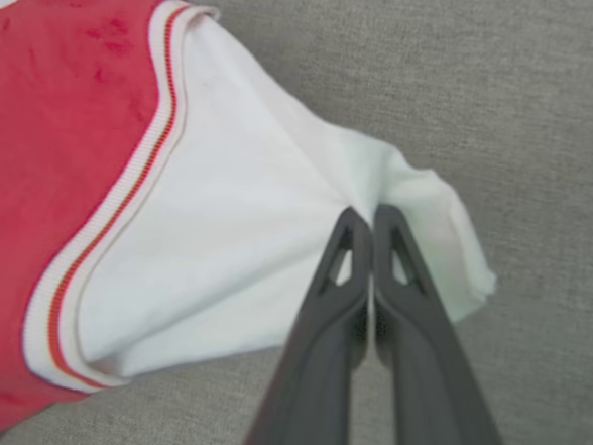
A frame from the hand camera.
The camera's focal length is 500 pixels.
Measured point to point, the white sleeve @ (222, 235) and the surface at (230, 395) are 67 mm apart.
The z-distance from the camera to the white sleeve @ (222, 235) is 151 mm.
The real-world distance between the surface at (79, 212) and the surface at (48, 157) is approximately 29 mm.
Seen from the camera, the surface at (79, 212) lies at a depth of 188 mm.
Seen from the camera, of the surface at (256, 287) and the surface at (230, 395) the further one is the surface at (230, 395).
